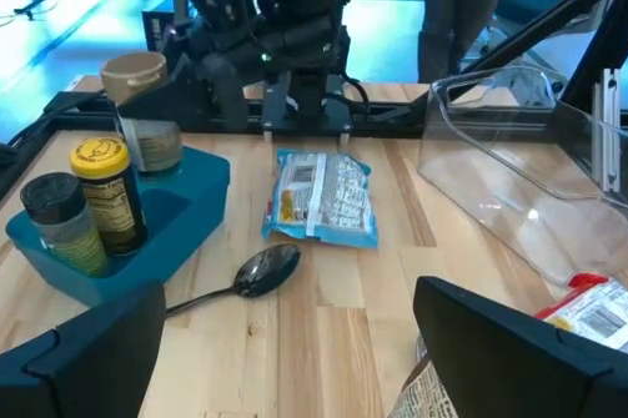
the metal spoon located at column 270, row 266 depth value: 37 cm
the dark-lidded jar located at column 53, row 197 depth value: 31 cm
the beef flavor ramen packet located at column 320, row 205 depth value: 41 cm
the dark-lidded jar located at column 53, row 197 left/right of gripper: left
L/R of the beef flavor ramen packet located at column 320, row 205 w.r.t. gripper: right
